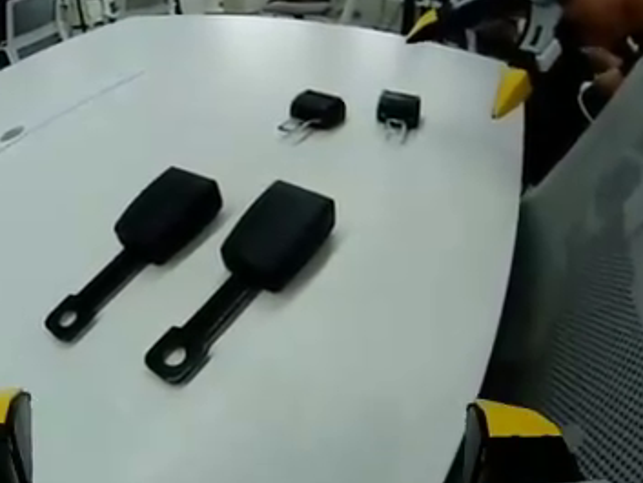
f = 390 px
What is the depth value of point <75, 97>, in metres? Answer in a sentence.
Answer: The depth of point <75, 97> is 0.467 metres.
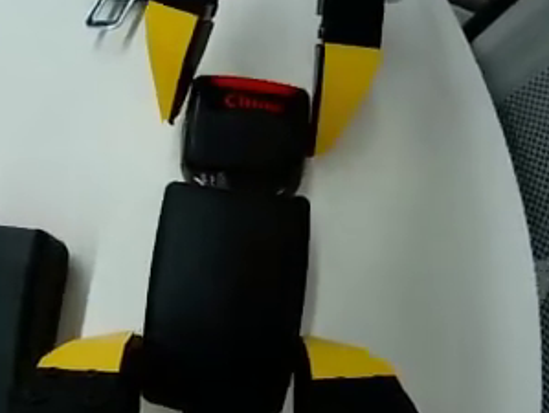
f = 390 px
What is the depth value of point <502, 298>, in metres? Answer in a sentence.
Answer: The depth of point <502, 298> is 0.163 metres.
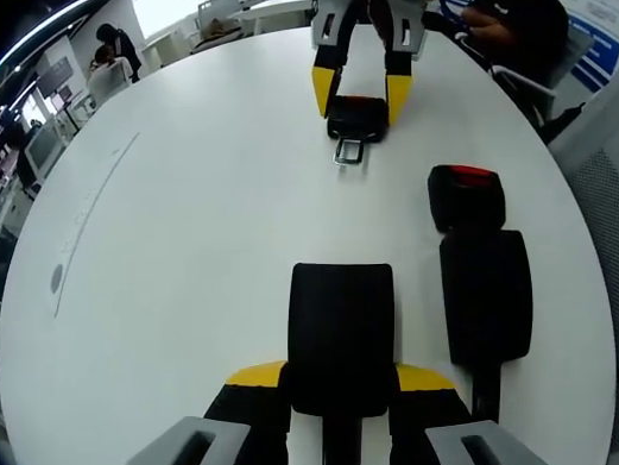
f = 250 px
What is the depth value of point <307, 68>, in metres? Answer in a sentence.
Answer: The depth of point <307, 68> is 0.322 metres.
